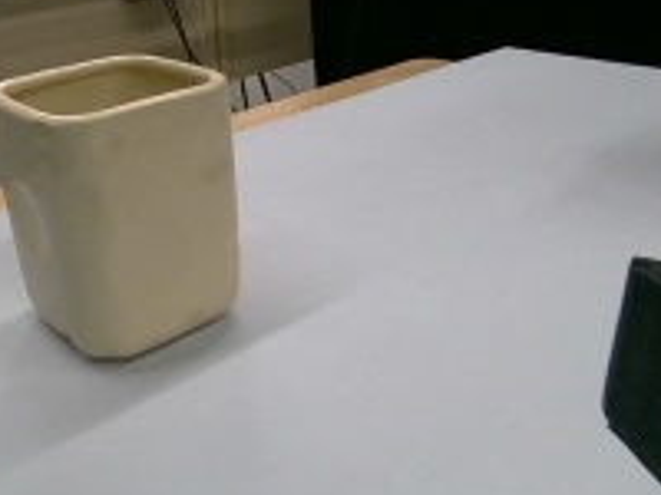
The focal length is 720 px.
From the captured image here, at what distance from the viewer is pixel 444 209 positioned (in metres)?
0.424

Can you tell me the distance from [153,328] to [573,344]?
16.8 centimetres

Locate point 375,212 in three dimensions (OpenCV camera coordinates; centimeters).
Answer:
(2.3, -2.0, 42.2)

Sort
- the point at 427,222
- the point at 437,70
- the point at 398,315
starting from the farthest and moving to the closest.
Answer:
the point at 437,70 → the point at 427,222 → the point at 398,315

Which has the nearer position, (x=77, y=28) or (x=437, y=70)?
(x=437, y=70)

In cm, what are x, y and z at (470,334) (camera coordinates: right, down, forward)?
(5.6, 3.6, 31.3)

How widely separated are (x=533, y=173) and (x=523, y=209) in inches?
2.15

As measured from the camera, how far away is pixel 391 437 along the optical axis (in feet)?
0.844

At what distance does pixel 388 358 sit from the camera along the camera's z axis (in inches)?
11.72

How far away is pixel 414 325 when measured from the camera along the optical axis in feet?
1.047

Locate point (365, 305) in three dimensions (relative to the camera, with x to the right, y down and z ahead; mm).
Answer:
(14, 26, 333)

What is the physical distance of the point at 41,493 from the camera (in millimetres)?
224

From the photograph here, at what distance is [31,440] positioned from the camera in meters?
0.246

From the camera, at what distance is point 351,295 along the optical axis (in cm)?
34.1

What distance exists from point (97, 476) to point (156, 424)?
1.24 inches

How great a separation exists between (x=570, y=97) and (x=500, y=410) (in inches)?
15.80

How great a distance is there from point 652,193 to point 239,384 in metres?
0.280

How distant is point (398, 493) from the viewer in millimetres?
234

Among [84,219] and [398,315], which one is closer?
[84,219]

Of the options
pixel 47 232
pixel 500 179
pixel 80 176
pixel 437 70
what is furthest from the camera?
pixel 437 70

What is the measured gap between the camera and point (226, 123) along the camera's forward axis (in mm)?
279

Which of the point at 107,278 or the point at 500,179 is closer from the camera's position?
the point at 107,278

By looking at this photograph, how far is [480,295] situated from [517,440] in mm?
95
